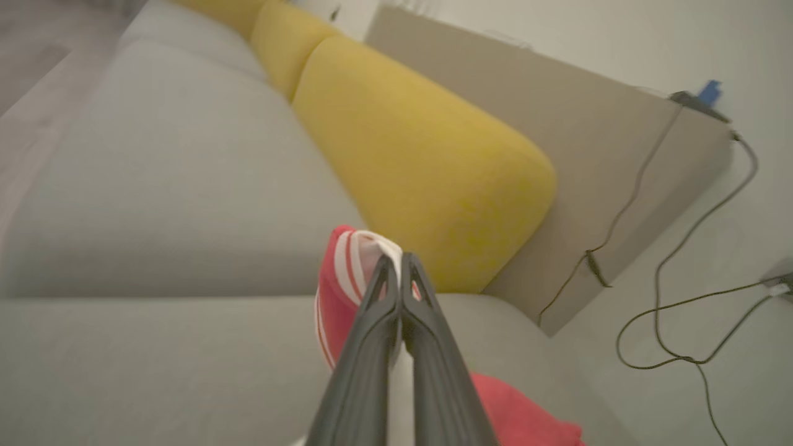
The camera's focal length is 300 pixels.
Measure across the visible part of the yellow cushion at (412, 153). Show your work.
Actual size ≈ 35.6 cm
Edges: (360, 212), (461, 99)
Apparent size = sqrt((461 - 360)^2 + (212 - 99)^2) = 152 px
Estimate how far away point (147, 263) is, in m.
0.392
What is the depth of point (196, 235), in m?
0.443
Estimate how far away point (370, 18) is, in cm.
139.2
